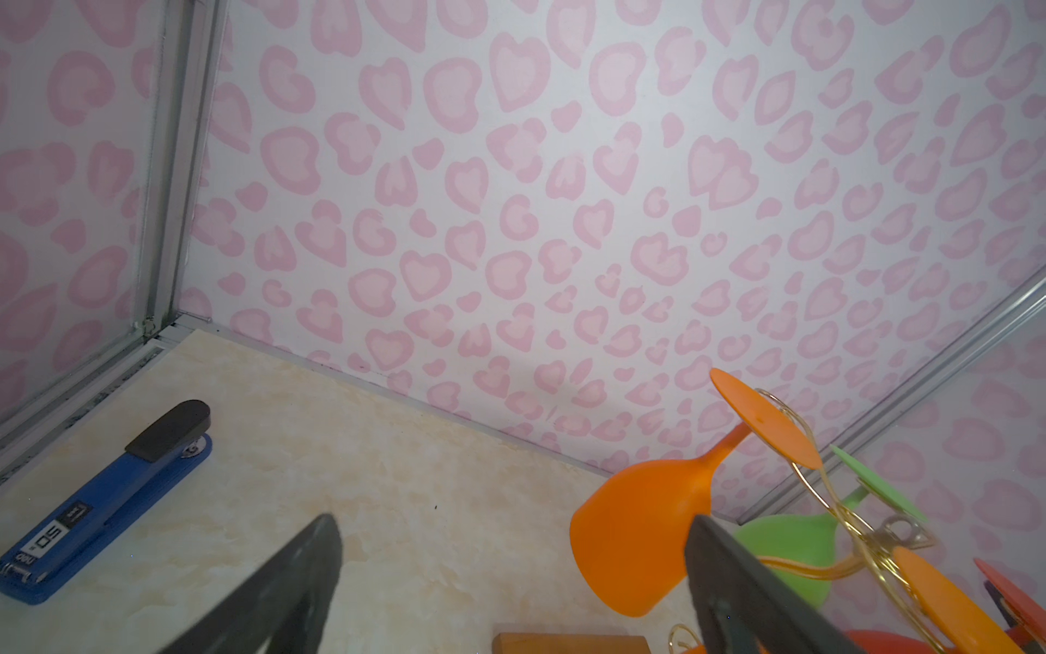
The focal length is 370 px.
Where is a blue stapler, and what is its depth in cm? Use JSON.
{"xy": [169, 448], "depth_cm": 31.9}
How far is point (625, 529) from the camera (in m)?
0.265
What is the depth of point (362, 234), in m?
0.491
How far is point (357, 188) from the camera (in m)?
0.464
